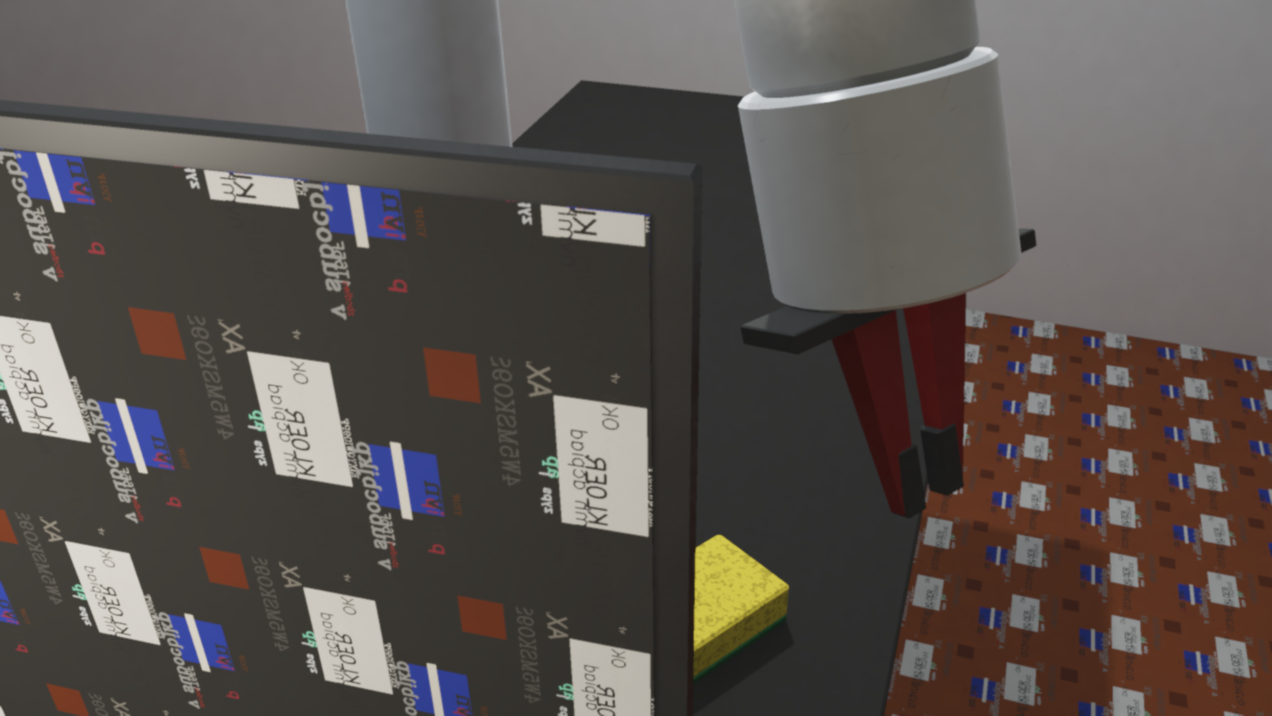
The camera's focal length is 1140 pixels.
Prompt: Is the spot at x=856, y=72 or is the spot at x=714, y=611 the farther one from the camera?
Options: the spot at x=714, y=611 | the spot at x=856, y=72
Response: the spot at x=714, y=611

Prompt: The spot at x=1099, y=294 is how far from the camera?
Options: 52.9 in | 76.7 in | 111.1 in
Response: 111.1 in

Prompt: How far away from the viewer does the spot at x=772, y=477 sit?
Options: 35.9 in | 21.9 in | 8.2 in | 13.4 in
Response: 35.9 in

